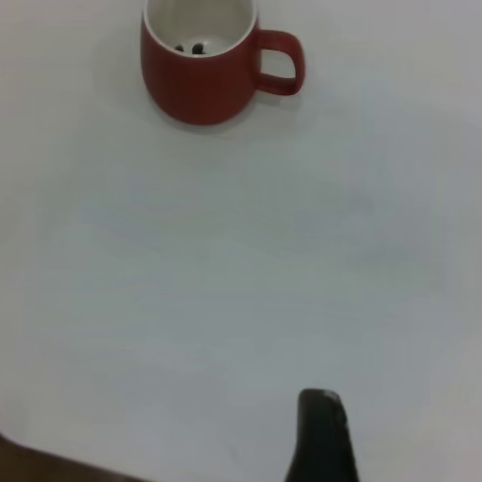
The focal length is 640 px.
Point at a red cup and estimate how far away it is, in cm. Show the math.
Position in the image: (201, 63)
Edge pixels: (141, 62), (304, 62)
Apparent size = 304 − 141 = 163 px
Physical size ≈ 12.3 cm
Depth = focal length × physical size / apparent size = 640 × 12.3 / 163 = 48.3 cm
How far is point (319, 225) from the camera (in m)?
0.490
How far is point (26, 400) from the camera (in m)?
0.442
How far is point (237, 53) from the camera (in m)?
0.450
